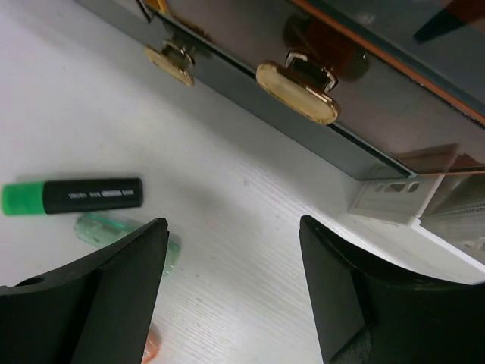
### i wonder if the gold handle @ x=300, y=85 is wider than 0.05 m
No

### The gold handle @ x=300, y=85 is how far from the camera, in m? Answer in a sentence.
The depth is 0.116 m.

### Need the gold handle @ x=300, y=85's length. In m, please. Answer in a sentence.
It measures roughly 0.034 m.

